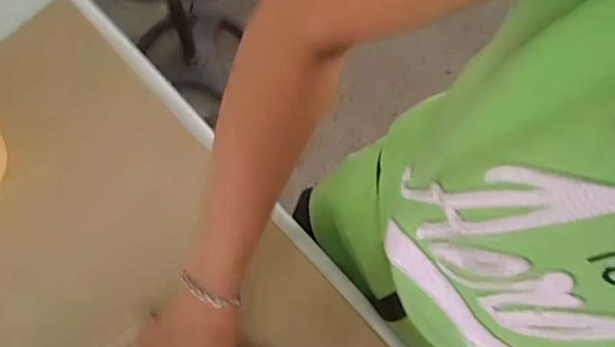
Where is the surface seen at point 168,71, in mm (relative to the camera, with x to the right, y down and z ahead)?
(-386, -281, 1243)

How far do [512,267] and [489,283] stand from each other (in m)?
0.023

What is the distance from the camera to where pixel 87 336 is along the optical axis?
0.414m

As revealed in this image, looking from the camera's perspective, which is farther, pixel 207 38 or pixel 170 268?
pixel 207 38

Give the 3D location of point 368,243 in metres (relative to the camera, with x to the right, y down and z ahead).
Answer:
(0.060, 0.071, 0.460)

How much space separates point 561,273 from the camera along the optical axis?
0.681ft

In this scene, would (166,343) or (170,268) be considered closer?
(166,343)

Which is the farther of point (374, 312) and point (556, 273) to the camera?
point (374, 312)

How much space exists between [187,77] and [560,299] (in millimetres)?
1187

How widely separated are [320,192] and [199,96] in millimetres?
807

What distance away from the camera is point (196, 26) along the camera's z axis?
1.268 metres

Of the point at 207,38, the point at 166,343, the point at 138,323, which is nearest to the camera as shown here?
the point at 166,343

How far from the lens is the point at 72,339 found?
40.8 cm

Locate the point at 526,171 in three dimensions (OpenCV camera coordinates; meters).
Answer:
(0.084, 0.000, 0.186)

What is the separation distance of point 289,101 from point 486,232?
0.449 feet

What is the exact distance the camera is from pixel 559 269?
8.11 inches

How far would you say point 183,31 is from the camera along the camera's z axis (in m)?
1.255

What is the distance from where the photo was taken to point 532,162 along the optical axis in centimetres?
18.3

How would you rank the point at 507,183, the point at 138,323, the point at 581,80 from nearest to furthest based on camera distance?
the point at 581,80 → the point at 507,183 → the point at 138,323

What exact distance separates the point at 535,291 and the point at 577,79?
4.01 inches

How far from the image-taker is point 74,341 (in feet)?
1.338

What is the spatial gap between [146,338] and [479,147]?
0.293 meters

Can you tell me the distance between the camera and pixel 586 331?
215 millimetres
